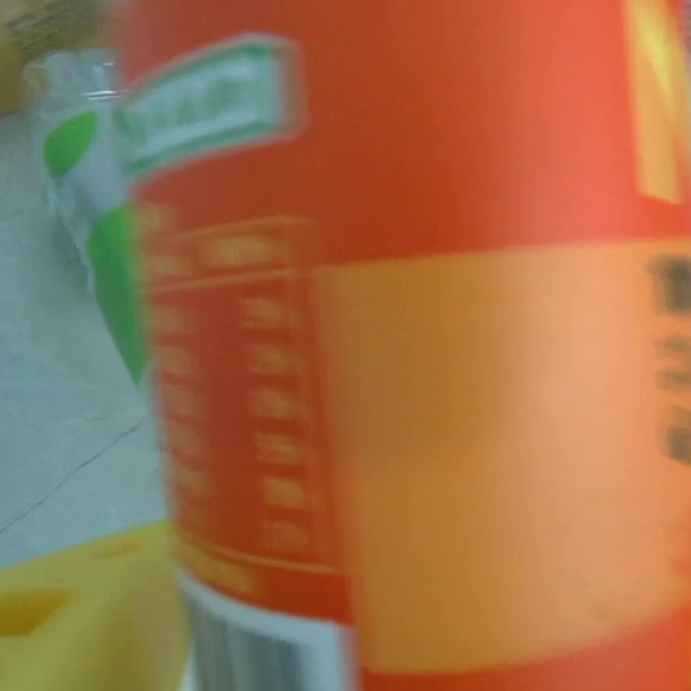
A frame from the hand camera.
In the frame, the orange bottle located at (435, 336) relative to the green-label bottle located at (96, 214) is on the right.
toward the orange bottle located at (435, 336), the camera-relative depth direction for the green-label bottle located at (96, 214): closer
In image terms, the vertical direction the orange bottle located at (435, 336) must move to reach the green-label bottle located at (96, 214) is up.
